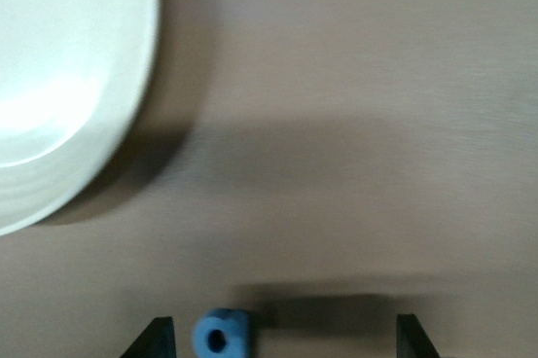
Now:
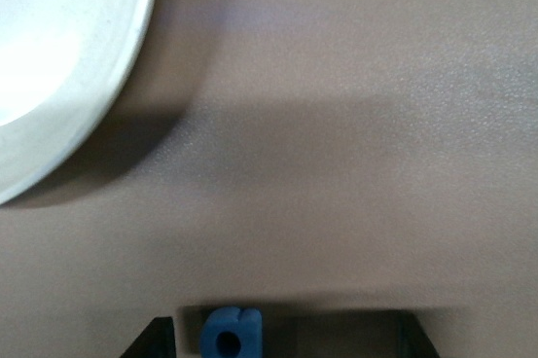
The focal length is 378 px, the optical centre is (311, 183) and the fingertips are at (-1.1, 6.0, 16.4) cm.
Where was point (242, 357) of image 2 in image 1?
[229, 352]
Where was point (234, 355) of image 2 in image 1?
[223, 350]
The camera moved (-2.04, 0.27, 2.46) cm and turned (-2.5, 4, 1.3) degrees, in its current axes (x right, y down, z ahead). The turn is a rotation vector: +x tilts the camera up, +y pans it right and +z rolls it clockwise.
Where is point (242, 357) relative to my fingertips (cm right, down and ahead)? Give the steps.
Same point in image 1: (229, 352)
Lens distortion: small
Corrected for the turn = (229, 352) rotated by (2.5, -4, -1.3) degrees = (206, 337)
Shift in x = 206 - 242 = -36 px
Pixels from centre = 206 - 311 = -105 px
Depth = (focal length * move right - pixels from centre * move ahead) / shift = (378 * (-2.04) - (-105) * 2.46) / (-36) = (-771.12 - (-258.3)) / (-36) = -512.82 / (-36) = 14.2 cm
Right of the camera = (x - centre x) * depth / focal length = (242 - 311) * 14.2 / 378 = -2.6 cm
Down from the camera = (y - centre y) * depth / focal length = (357 - 183) * 14.2 / 378 = 6.5 cm
From the fingertips = (right, down, depth) - fingertips = (-2.6, 6.5, 14.2) - (-1.1, 6.0, 16.4) = (-1.5, 0.5, -2.2) cm
Between the fingers? yes
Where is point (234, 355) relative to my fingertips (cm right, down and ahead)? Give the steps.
Same point in image 1: (223, 350)
Lens distortion: small
Corrected for the turn = (223, 350) rotated by (2.5, -4, -1.3) degrees = (200, 336)
Shift in x = 200 - 234 = -34 px
Pixels from centre = 200 - 311 = -111 px
Depth = (focal length * move right - pixels from centre * move ahead) / shift = (378 * (-2.04) - (-111) * 2.46) / (-34) = (-771.12 - (-273.06)) / (-34) = -498.06 / (-34) = 14.6 cm
Right of the camera = (x - centre x) * depth / focal length = (234 - 311) * 14.6 / 378 = -3.0 cm
Down from the camera = (y - centre y) * depth / focal length = (355 - 183) * 14.6 / 378 = 6.6 cm
From the fingertips = (right, down, depth) - fingertips = (-3.0, 6.6, 14.6) - (-1.1, 6.0, 16.4) = (-1.9, 0.6, -1.8) cm
Between the fingers? yes
